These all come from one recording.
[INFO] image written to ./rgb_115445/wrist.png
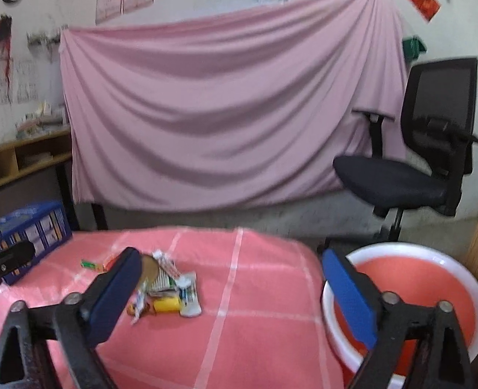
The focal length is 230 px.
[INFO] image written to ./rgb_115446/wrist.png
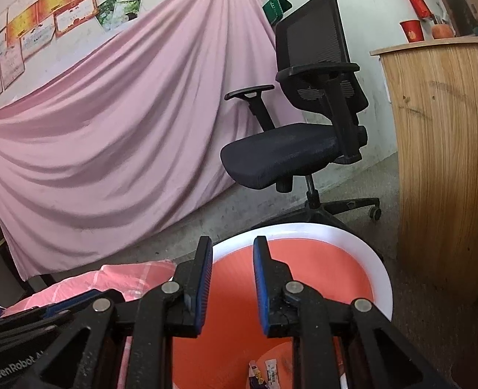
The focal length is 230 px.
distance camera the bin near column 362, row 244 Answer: Approx. 22.4 cm.
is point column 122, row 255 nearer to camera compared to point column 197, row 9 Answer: No.
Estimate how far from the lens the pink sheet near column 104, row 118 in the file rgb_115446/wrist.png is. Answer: Approx. 87.9 cm.
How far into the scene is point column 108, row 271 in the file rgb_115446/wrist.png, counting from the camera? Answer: Approx. 34.3 cm.
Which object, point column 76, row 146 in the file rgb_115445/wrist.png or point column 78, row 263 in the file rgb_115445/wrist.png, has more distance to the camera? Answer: Point column 76, row 146 in the file rgb_115445/wrist.png.
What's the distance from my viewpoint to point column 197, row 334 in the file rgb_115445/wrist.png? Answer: Approx. 18.7 cm.
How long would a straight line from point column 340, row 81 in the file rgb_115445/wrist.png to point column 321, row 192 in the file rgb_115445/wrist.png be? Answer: Approx. 55.8 cm.
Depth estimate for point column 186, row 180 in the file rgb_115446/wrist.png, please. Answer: Approx. 101.9 cm.
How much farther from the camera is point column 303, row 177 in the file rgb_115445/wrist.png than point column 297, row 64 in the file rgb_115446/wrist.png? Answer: 27.0 cm.
